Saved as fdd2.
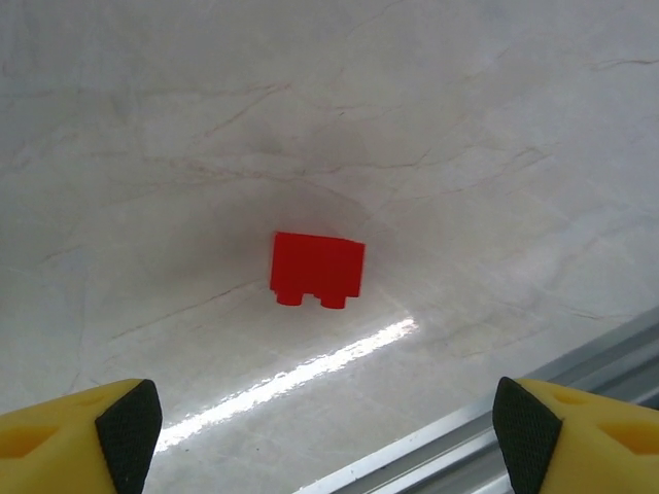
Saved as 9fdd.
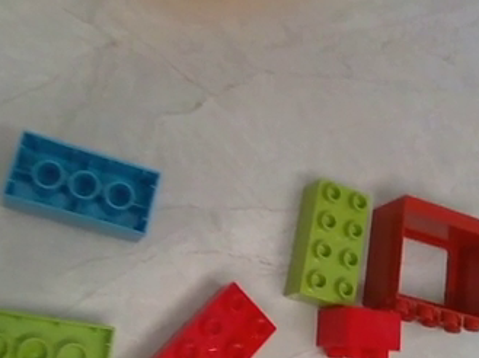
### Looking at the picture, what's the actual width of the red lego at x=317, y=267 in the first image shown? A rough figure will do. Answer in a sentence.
The real-world width of the red lego at x=317, y=267 in the first image shown is close to 2 cm.

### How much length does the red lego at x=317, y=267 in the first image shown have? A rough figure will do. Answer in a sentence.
From one end to the other, the red lego at x=317, y=267 in the first image shown is roughly 3 cm.

